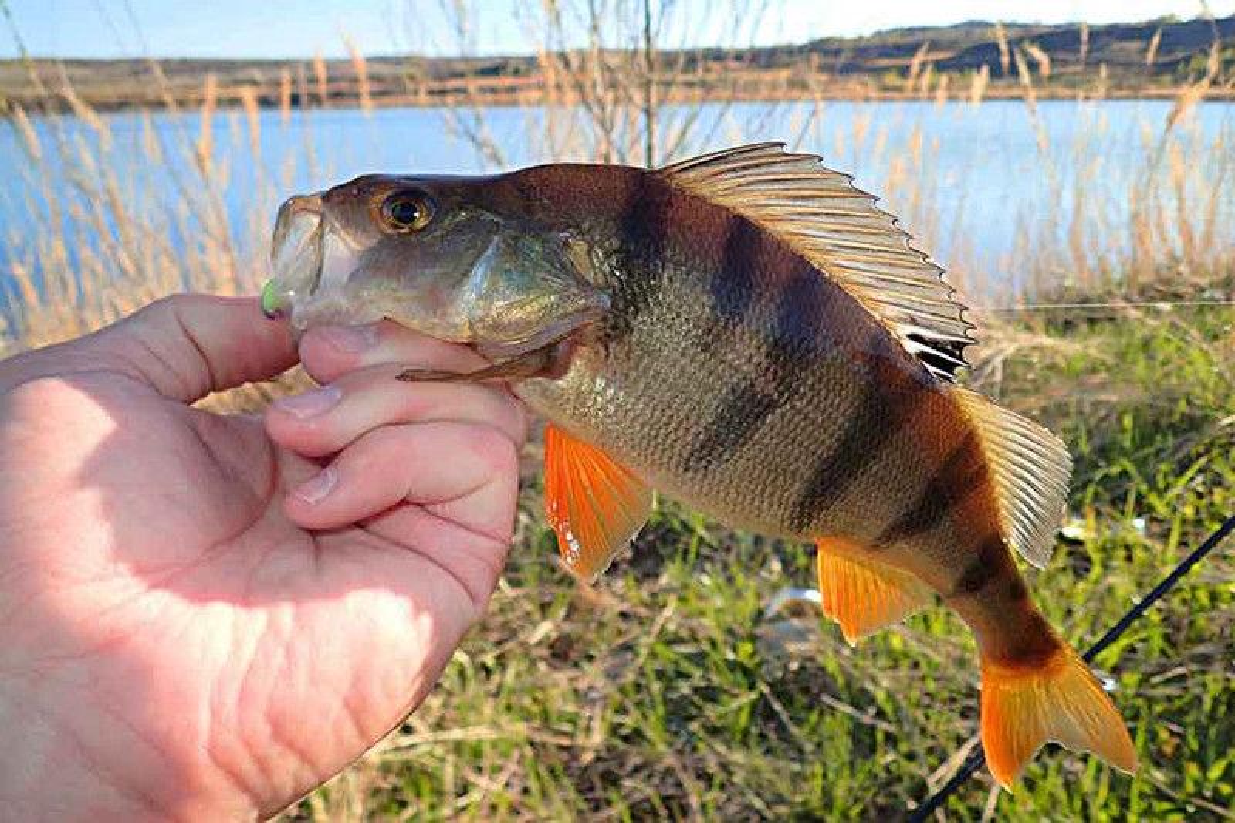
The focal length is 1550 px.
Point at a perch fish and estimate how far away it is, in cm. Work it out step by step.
Position in the image: (732, 385)
Opposite edges: (355, 181), (1133, 749)
Span in pixels = sqrt((1133 - 355)^2 + (749 - 181)^2) = 963 px
True span: about 23.0 cm
Distance from the camera = focal length * true span / span in pixels = 1550 * 23.0 / 963 = 37.0 cm
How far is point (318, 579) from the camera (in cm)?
39.5
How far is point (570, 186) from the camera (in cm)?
37.0
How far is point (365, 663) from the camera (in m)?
0.39
